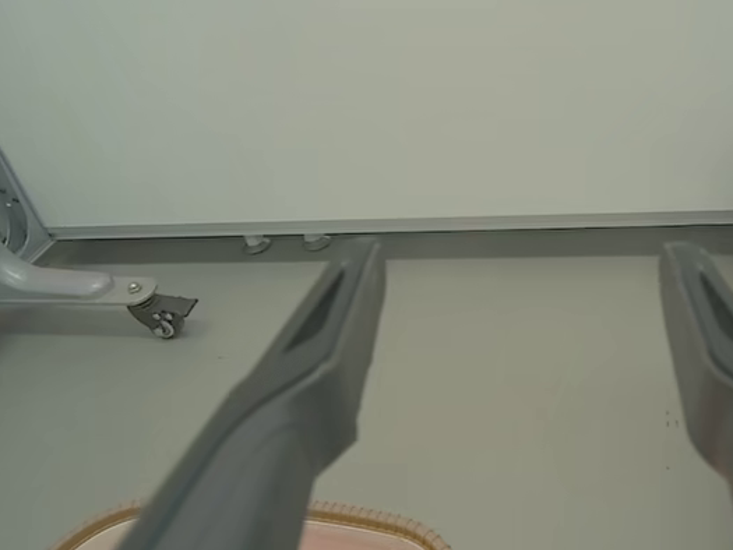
depth of point (x=203, y=487)
Measure in inches. Tell me briefly.
The depth is 2.9 in.
camera to point (x=635, y=277) longer than camera to point (x=263, y=404)? Return a boolean.
True
Which object has the greater depth, point (x=183, y=247) or point (x=246, y=346)? Tell me briefly.
Point (x=183, y=247), I'd say.
If I drew a straight line from point (x=635, y=277) to point (x=183, y=247), how long would it be in inches? Tell me briefly.
Approximately 25.7 in.
Find the distance between point (x=9, y=99) and the camera. Measure in inches. Tell me briefly.
That's 35.6 in.
What's the distance between point (x=203, y=487) and point (x=246, y=346) in inches? Tell me briefly.
approx 31.6 in
How far does point (x=426, y=485) lie from the point of view of this shot in inches? Tell me briefly.
Point (x=426, y=485) sits about 26.0 in away.
